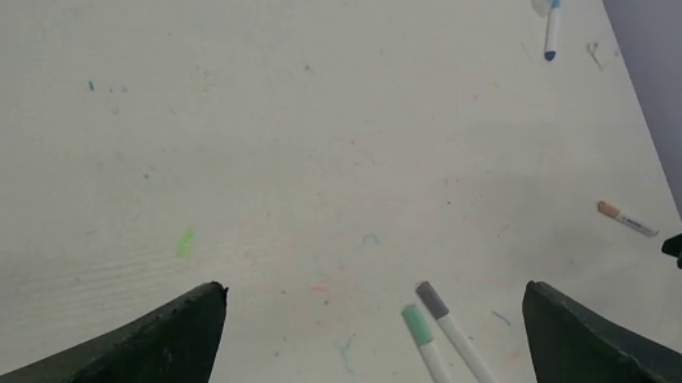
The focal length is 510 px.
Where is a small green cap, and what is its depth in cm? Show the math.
Pixel: (414, 319)
Endpoints: (407, 305), (426, 342)
Size in the image = sqrt((426 - 407)**2 + (342 - 305)**2) = 42 px
True size ~ 3.3 cm
Depth = focal length * true size / size in the image = 510 * 3.3 / 42 = 40.1 cm
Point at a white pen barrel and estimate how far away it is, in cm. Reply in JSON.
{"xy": [449, 323], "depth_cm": 42.6}
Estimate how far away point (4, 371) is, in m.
0.245
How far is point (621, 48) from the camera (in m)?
0.843
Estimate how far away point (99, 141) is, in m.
0.301
